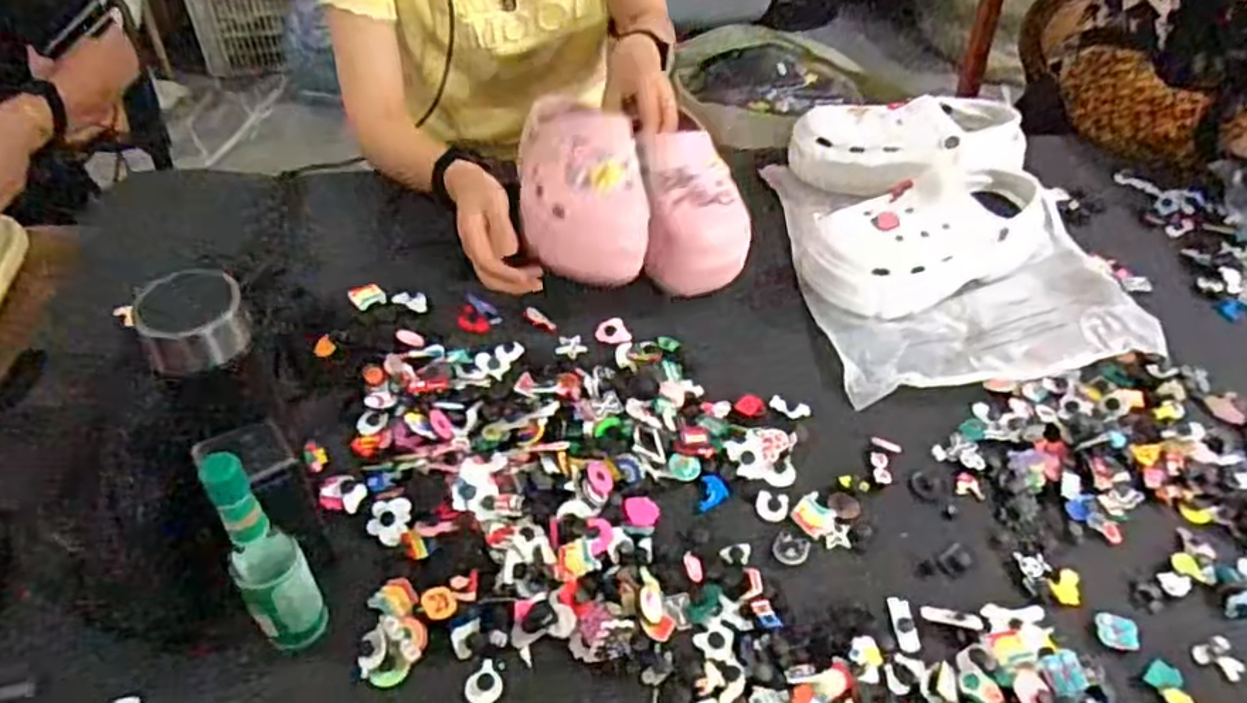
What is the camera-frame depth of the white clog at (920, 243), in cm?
83.3
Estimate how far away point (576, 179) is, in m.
0.765
